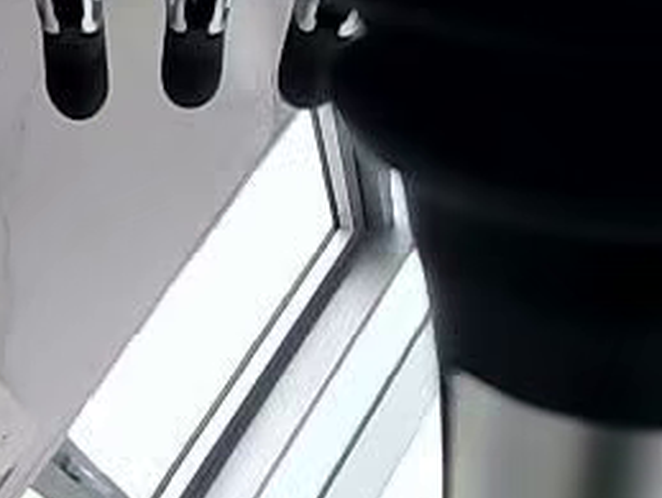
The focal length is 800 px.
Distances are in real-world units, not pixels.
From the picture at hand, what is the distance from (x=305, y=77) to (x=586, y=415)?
11.2 centimetres

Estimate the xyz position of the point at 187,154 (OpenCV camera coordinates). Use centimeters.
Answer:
(-18.1, -12.0, 99.0)

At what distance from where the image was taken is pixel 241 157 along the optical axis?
1104mm

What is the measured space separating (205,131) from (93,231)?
0.21 metres

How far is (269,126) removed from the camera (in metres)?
1.14

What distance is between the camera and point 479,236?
0.223 ft

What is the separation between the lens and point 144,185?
3.051 feet

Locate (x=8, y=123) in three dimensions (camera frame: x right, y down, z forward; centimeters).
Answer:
(-30.3, -12.0, 71.8)

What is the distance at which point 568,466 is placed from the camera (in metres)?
0.08

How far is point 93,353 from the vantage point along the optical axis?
0.95 meters

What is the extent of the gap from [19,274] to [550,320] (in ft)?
2.64

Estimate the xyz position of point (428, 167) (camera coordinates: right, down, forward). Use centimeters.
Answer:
(0.7, -0.6, 6.5)

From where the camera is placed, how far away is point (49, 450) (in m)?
0.94

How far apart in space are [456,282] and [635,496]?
25 millimetres

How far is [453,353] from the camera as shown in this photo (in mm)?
78

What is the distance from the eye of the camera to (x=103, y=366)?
0.98m
